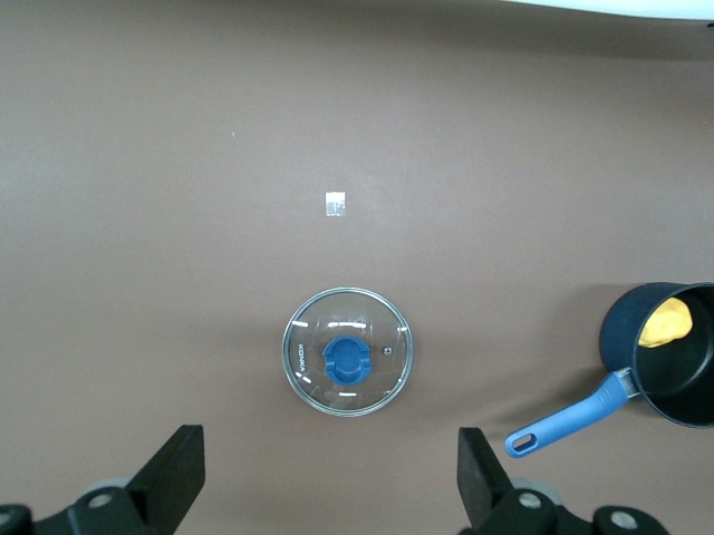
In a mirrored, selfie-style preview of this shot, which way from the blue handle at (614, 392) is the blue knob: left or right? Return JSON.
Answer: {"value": "right"}
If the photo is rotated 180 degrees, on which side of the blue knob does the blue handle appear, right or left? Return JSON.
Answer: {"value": "left"}
